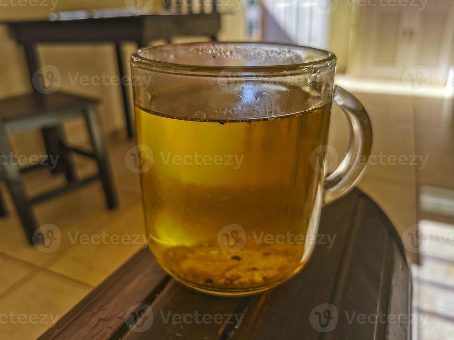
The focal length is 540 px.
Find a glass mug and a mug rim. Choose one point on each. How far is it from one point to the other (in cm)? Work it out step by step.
Glass mug: at (239, 158), depth ≈ 21.4 cm
Mug rim: at (231, 68), depth ≈ 20.1 cm
Gap in the image plane ≈ 3.3 cm
Depth gap = 21.4 - 20.1 = 1.3 cm
Total distance = √(gap in the image plane² + depth gap²) = √(3.3² + 1.3²) = 3.5 cm
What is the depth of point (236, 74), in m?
0.200
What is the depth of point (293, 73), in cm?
20.5
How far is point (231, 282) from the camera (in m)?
0.227
